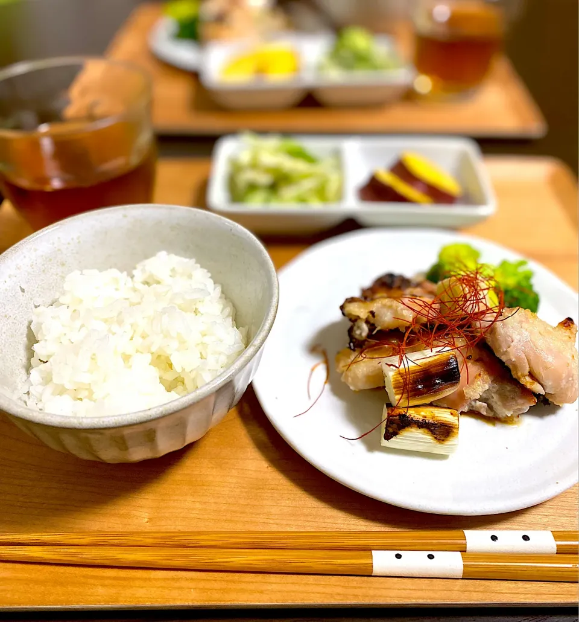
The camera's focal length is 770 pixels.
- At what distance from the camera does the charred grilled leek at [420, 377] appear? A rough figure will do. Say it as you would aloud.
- Thirty-eight centimetres.
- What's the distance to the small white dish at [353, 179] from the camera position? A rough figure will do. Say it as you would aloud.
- Fifty-five centimetres.
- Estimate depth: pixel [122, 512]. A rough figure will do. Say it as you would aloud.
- Thirty-seven centimetres.
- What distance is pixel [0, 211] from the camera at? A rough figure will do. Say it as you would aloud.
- Fifty-three centimetres.
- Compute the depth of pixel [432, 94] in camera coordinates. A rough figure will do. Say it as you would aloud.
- Seventy-one centimetres.
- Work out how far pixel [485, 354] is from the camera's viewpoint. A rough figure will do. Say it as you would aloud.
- Forty centimetres.
